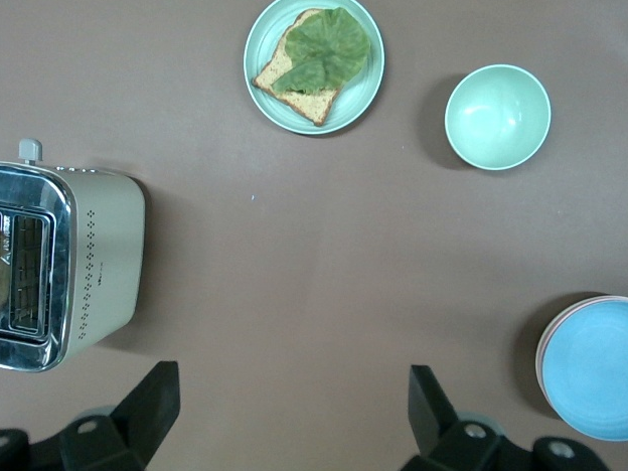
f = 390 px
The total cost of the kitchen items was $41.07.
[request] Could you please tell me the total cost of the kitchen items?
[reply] $41.07
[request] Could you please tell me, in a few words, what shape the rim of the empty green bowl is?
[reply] Round, like a circle
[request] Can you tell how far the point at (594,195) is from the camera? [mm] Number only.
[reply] 551
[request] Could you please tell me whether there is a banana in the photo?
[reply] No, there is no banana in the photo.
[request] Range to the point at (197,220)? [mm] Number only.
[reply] 611
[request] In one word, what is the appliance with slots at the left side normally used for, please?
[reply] Toasting
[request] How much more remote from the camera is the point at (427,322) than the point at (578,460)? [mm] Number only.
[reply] 505
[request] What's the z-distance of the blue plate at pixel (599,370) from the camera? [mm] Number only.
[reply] 563
